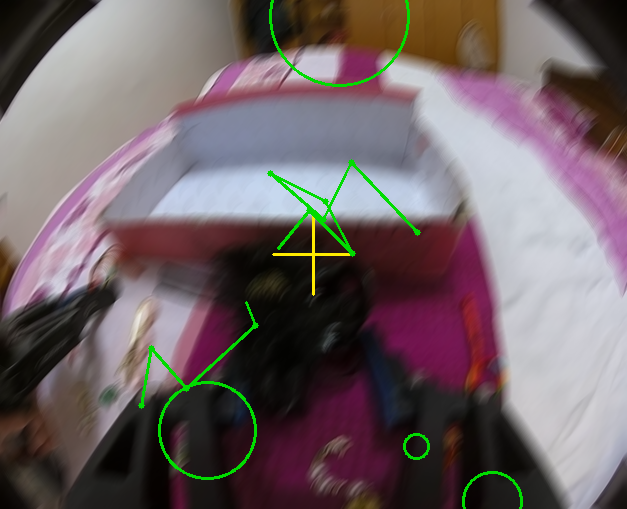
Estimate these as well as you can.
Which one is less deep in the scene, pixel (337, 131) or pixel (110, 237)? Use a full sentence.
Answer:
Looking at pixel (337, 131) and pixel (110, 237), what sits nearer the lens is pixel (110, 237).
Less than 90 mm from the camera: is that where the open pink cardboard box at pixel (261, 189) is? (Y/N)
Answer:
N.
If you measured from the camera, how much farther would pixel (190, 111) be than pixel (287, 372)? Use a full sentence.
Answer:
From the viewpoint, pixel (190, 111) is farther than pixel (287, 372) by approximately 118 mm.
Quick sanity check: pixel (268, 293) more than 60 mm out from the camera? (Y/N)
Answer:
Y.
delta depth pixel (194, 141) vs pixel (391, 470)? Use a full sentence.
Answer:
The distance from the camera to pixel (194, 141) exceeds that to pixel (391, 470) by 159 mm.
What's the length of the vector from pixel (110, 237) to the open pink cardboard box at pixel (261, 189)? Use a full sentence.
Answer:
Measured point to point, pixel (110, 237) and the open pink cardboard box at pixel (261, 189) are 145 mm apart.
